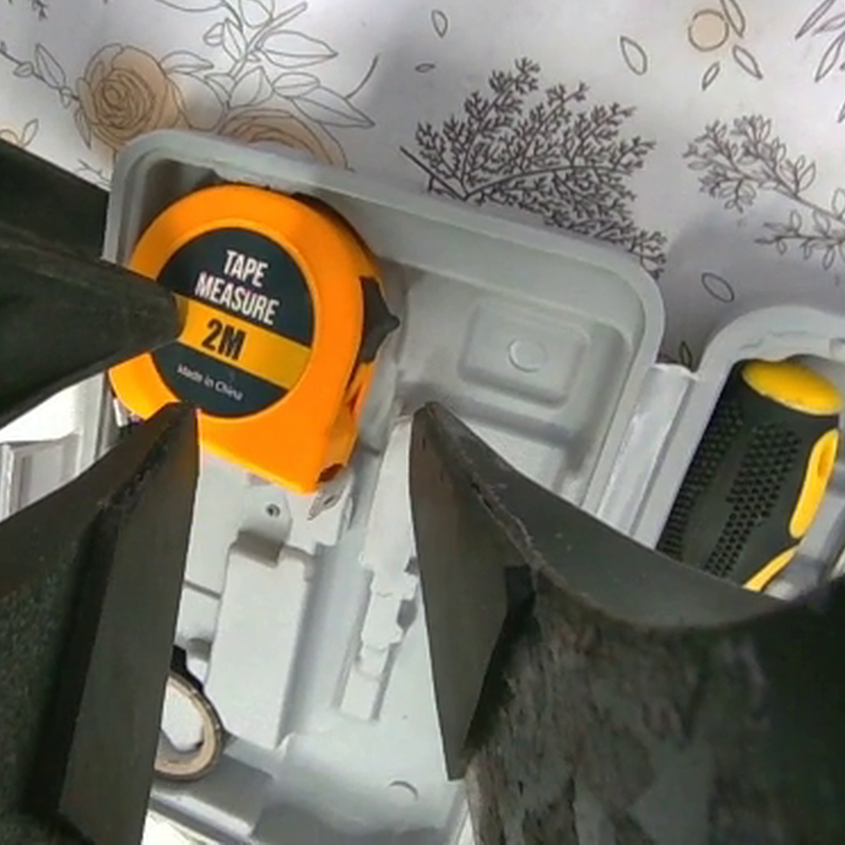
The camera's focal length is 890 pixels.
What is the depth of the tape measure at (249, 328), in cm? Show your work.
True size: about 5.6 cm
Opposite edges: (208, 447), (295, 199)
Apparent size = sqrt((295 - 208)^2 + (447 - 199)^2) = 263 px
Depth = focal length * true size / apparent size = 890 * 5.6 / 263 = 19.0 cm
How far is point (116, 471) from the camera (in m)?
0.109
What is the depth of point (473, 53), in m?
0.187
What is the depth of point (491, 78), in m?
0.187
